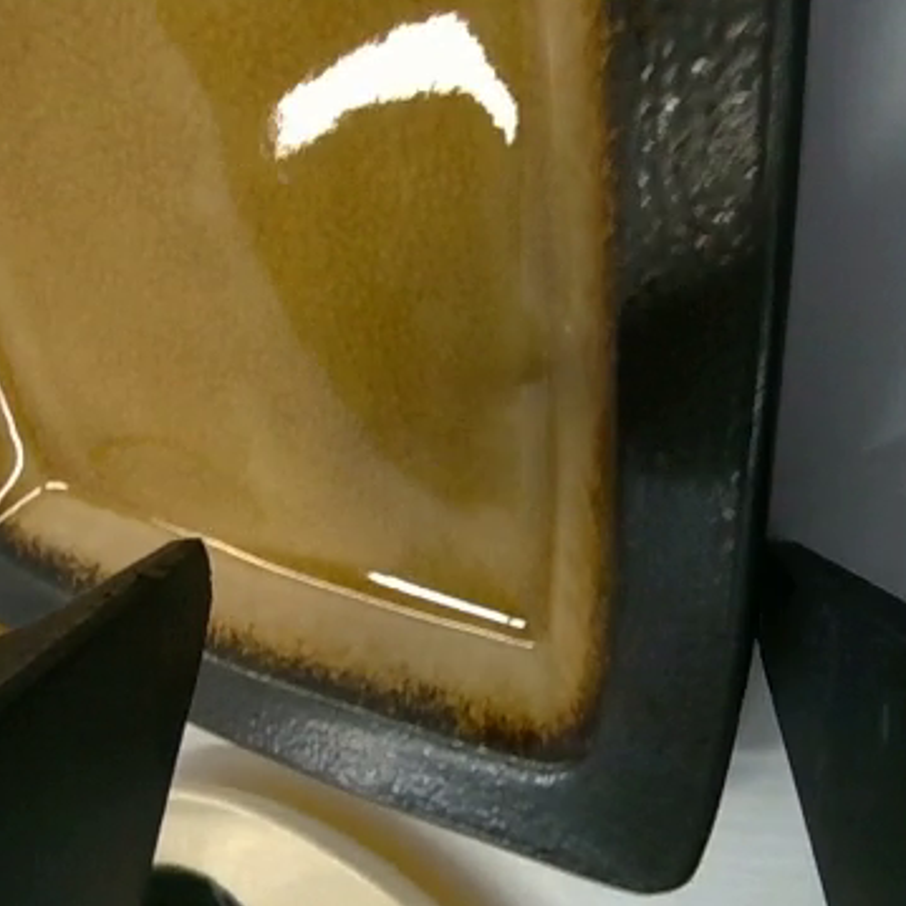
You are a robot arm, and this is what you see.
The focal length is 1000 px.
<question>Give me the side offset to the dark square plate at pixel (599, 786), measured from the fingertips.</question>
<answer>Something like 2.0 cm to the right.</answer>
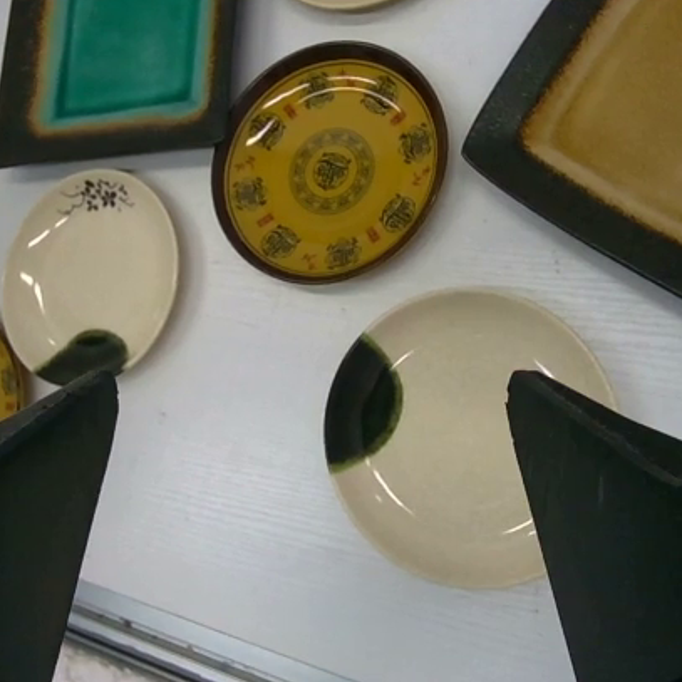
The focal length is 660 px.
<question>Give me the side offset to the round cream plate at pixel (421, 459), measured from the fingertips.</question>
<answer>Something like 5.9 cm to the right.</answer>
